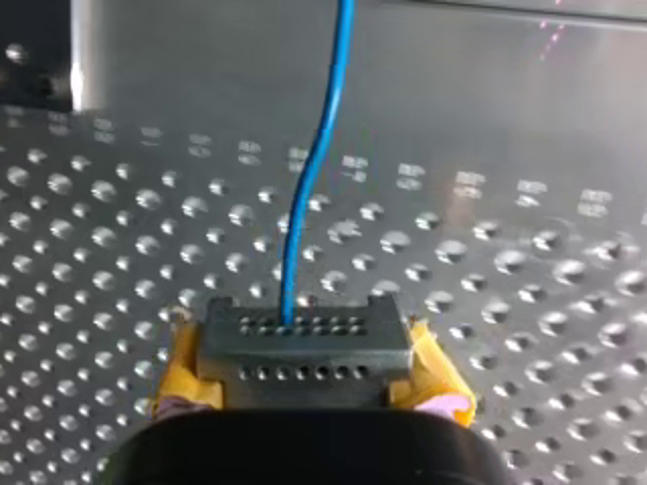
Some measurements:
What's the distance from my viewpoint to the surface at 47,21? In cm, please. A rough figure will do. 22 centimeters.
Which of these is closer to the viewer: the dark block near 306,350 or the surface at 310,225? The dark block near 306,350.
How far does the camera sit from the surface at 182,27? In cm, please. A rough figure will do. 22 centimeters.
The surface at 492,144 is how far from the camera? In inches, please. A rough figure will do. 8 inches.
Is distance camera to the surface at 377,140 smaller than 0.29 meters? Yep.
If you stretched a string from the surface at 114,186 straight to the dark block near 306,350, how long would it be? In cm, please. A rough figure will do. 16 centimeters.
